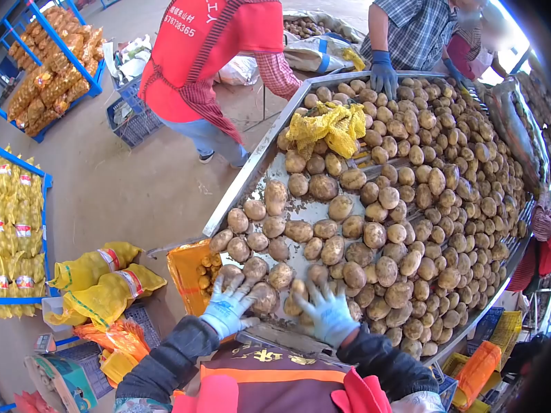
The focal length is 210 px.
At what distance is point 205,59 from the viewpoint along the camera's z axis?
46.9 centimetres

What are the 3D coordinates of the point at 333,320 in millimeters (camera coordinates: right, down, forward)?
(128, 235, 385)

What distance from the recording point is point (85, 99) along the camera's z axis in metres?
1.444

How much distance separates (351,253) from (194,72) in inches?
26.29

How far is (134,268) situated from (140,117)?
104.5 centimetres

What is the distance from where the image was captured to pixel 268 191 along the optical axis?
20.34 inches

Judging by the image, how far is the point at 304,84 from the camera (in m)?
0.590

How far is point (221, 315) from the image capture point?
0.389 meters

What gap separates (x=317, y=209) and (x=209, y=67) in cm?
52.6

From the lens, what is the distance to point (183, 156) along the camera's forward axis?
1.370m

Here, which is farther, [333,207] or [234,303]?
[333,207]

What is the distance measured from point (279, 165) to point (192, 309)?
496mm

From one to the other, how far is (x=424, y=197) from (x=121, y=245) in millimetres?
1547

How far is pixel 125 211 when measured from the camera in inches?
50.44

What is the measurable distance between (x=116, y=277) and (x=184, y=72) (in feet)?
3.313

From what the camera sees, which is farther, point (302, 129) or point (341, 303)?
point (302, 129)

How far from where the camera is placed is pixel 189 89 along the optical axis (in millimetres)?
554

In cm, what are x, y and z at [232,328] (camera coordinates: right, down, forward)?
(-8.5, 25.8, 38.6)

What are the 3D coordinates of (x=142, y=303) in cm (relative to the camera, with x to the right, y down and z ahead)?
(-87.3, 65.5, 110.1)

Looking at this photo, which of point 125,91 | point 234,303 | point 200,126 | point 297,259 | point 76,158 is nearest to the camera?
point 234,303

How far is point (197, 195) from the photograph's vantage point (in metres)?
1.297

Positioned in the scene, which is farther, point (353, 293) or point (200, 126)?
point (200, 126)

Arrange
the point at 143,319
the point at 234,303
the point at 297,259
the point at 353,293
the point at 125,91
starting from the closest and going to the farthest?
1. the point at 234,303
2. the point at 353,293
3. the point at 297,259
4. the point at 125,91
5. the point at 143,319
